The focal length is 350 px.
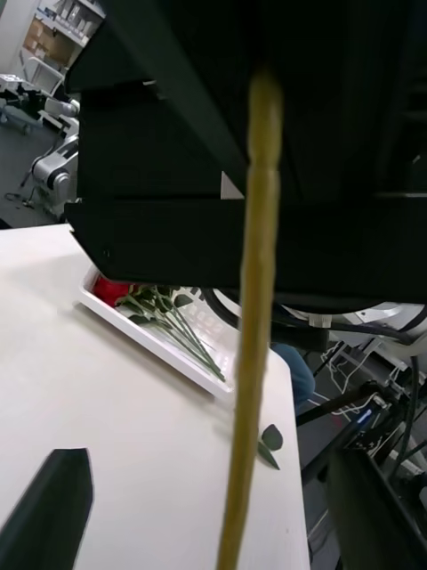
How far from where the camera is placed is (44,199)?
82.21 inches

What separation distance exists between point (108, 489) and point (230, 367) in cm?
40.9

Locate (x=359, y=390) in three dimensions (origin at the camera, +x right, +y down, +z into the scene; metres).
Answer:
(0.537, 0.382, 1.257)

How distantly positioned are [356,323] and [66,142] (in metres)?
2.146

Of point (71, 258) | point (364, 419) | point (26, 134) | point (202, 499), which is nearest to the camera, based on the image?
point (202, 499)

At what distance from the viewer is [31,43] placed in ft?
17.719

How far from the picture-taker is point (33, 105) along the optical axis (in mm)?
1788

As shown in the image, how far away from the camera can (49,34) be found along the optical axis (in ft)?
17.692

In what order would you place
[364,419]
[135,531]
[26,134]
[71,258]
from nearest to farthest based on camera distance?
[135,531] < [71,258] < [364,419] < [26,134]

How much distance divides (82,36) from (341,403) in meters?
6.557

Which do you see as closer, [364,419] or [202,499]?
[202,499]

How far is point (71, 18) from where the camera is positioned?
5335mm

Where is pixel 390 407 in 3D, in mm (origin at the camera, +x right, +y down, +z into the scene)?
(563, 386, 1092)

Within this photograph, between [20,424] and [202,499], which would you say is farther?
[202,499]

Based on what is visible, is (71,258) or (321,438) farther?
(321,438)

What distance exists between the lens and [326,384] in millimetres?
3566

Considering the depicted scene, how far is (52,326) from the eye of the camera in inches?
21.62

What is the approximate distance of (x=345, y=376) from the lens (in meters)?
3.847

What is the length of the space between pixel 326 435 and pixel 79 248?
96.68 inches

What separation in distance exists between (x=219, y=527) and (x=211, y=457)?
10.2 centimetres

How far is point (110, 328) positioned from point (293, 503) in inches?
16.45

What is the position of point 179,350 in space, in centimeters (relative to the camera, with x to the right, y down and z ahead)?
(-6.5, 13.1, 70.4)

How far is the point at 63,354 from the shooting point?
0.512 metres
